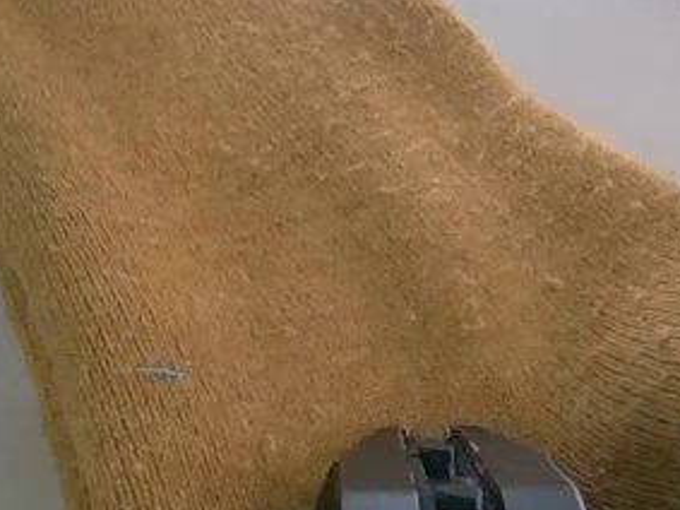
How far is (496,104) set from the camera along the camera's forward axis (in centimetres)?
13.3

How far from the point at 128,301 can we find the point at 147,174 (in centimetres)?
2.3

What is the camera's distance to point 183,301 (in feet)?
0.354

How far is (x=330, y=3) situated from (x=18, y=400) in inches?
2.94

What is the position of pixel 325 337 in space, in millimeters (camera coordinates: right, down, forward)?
(-2, 10, 109)

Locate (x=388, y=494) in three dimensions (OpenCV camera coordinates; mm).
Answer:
(4, 20, 77)

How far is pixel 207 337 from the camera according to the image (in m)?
0.105

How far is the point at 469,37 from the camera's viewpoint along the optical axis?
141 millimetres

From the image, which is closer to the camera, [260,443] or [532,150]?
[260,443]

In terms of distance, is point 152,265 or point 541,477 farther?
point 152,265

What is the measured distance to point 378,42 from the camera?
0.141 m

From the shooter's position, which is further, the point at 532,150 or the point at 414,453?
the point at 532,150

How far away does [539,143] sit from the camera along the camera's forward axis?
0.417 ft

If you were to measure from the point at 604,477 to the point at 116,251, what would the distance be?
60 mm

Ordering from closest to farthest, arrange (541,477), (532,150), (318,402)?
(541,477) → (318,402) → (532,150)

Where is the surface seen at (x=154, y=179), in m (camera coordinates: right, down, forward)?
(-0.024, -0.009, 0.122)

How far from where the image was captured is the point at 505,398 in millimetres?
103

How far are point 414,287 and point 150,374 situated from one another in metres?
0.033

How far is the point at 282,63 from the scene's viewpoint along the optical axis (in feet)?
0.452

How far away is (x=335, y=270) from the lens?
4.54 inches

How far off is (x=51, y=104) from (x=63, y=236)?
2.5 centimetres

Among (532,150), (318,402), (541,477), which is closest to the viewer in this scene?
(541,477)
